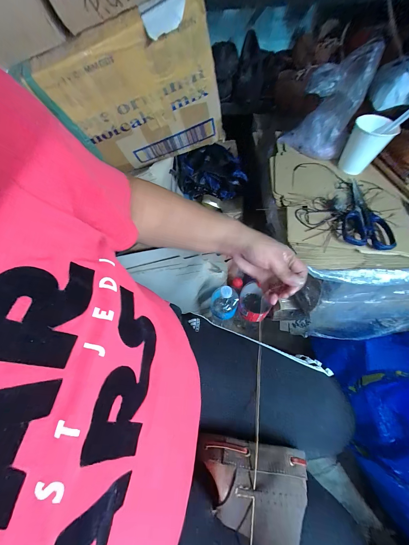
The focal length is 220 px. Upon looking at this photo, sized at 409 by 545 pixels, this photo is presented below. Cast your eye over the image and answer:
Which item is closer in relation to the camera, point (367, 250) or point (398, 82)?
point (367, 250)

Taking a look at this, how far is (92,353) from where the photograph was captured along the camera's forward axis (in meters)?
0.136

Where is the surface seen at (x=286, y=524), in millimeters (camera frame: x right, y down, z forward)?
(81, 247, 214)

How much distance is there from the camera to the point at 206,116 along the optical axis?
38.3 cm

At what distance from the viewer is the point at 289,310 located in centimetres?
61.1

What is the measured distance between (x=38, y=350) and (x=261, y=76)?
38.03 inches

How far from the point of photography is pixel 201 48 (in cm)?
30.1

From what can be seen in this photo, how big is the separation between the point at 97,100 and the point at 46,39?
7.5 centimetres

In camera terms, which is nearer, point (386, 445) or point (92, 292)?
point (92, 292)

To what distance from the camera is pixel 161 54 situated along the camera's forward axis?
284 millimetres

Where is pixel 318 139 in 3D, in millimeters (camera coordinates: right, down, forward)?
(241, -281, 462)

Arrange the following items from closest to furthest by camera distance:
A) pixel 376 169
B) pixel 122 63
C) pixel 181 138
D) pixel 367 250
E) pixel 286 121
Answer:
pixel 122 63 → pixel 367 250 → pixel 181 138 → pixel 376 169 → pixel 286 121

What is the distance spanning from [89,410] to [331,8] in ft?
3.361

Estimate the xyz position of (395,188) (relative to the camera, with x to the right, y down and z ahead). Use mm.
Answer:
(381, -168, 436)

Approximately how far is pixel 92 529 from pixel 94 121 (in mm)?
455

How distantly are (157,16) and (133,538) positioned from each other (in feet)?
1.616

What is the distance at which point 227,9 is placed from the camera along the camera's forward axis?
543 millimetres

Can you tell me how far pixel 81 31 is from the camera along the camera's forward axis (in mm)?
274

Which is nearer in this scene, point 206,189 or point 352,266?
point 352,266

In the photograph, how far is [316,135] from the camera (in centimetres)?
45.8

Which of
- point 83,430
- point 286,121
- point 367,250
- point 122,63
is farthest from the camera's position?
point 286,121

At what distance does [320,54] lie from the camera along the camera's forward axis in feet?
1.846

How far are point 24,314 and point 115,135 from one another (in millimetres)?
362
